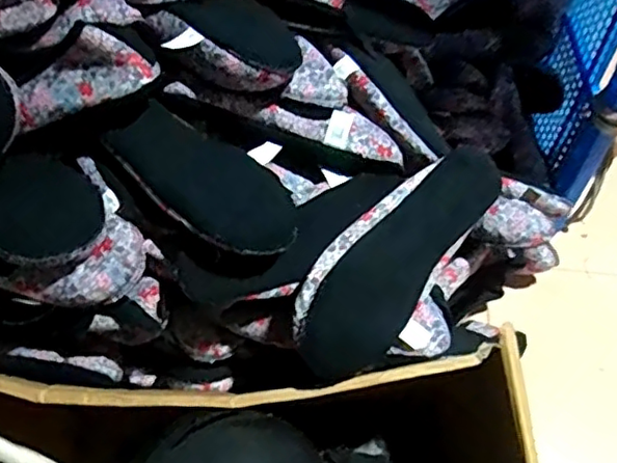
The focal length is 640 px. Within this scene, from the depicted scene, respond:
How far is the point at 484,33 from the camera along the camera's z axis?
989mm

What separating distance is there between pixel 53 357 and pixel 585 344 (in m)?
0.730

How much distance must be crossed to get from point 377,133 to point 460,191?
109 mm

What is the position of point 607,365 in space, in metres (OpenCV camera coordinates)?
(0.432, 0.194, 0.926)

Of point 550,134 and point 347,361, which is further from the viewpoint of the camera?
point 550,134

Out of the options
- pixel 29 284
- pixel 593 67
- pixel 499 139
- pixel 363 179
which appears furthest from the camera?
pixel 499 139

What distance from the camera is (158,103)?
60.3cm

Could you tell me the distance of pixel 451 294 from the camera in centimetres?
80.4

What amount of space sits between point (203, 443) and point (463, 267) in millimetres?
440

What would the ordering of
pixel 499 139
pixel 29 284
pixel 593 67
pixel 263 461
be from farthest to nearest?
pixel 499 139
pixel 593 67
pixel 29 284
pixel 263 461

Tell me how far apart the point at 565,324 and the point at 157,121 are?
67.3 cm

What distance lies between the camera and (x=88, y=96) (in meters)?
0.560

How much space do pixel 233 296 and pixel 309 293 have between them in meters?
0.073

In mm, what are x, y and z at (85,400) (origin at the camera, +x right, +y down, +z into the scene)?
(-201, 153, 579)

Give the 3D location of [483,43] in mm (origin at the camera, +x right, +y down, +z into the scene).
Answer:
(273, -294, 999)

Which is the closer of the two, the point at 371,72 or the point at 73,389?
the point at 73,389

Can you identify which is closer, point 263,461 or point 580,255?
point 263,461

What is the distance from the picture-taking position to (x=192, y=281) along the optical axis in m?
0.561

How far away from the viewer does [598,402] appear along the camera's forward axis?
0.903 m

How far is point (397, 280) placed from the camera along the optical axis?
0.588 m

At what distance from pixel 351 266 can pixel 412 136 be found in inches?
7.35

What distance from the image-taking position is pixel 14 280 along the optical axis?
0.528m

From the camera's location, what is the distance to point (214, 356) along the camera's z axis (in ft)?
2.149
